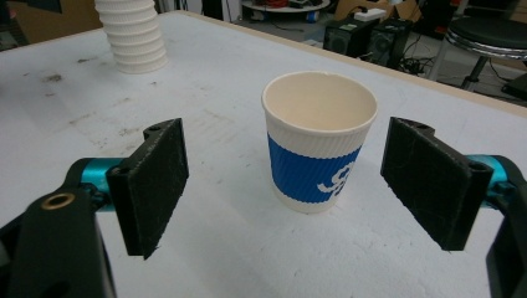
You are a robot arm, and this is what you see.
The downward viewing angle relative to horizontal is 41°.
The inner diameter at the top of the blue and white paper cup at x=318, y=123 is 0.068 metres.
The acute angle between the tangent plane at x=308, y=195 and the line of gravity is 4°.
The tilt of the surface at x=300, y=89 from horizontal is 75°.
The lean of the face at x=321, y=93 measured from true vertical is 16°.
